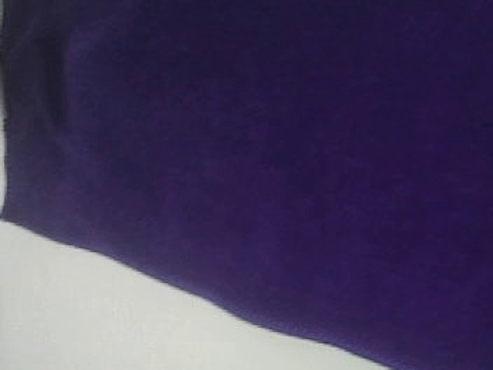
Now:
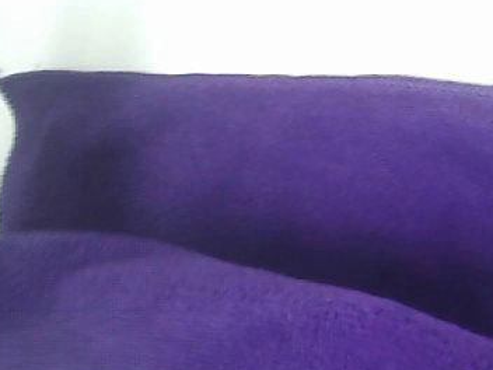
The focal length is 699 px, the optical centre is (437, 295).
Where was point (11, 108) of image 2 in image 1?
out of view
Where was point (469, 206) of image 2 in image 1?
out of view
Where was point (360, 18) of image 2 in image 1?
out of view
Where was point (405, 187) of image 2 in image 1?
out of view
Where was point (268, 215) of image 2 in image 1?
out of view
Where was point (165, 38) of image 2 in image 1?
out of view
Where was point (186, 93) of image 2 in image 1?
out of view
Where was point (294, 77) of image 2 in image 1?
out of view
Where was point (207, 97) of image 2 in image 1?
out of view
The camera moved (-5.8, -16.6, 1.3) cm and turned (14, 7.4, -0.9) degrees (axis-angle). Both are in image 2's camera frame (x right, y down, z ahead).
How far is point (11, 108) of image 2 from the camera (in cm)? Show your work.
In image 1: out of view, so can't triangulate
Depth ≈ 27.4 cm
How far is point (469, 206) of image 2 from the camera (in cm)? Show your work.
In image 1: out of view, so can't triangulate
Depth ≈ 19.1 cm
